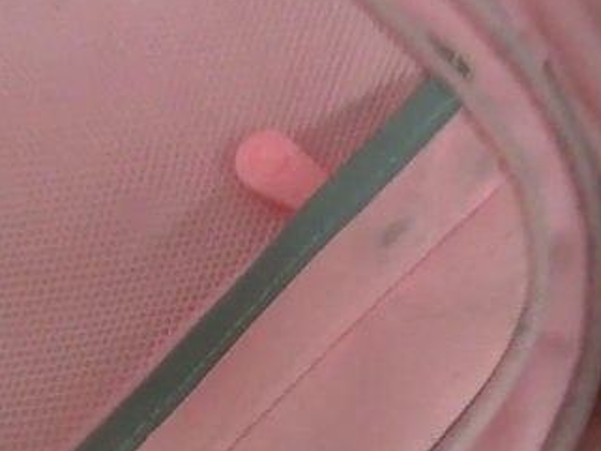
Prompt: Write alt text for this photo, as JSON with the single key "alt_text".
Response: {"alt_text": "Close-up of pink mesh and smooth fabric divided by a diagonal grey-green strip, with a round-ended pink object sticking out beside it."}

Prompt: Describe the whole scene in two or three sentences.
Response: This is a close view of a pink fabric item with a mesh panel and a smoother panel, separated by a diagonal grey-green strip with stitching along it. A small pink object with a rounded end pokes out from beside the strip over the mesh. Curved, raised edging runs down the right side.

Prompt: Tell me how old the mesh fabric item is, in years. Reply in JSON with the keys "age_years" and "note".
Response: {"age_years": null, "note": "The photo can't show how old the item is."}

Prompt: Say the depth of the point at (229, 328). Use a full sentence.
Response: The camera depth at the point at (229, 328) is 0.145 meters.

Prompt: From the spot at pixel (216, 146), how far is the point at (229, 328)? Use a full sentence.
Response: Between the spot at pixel (216, 146) and the point at (229, 328), the distance is 0.040 meters.

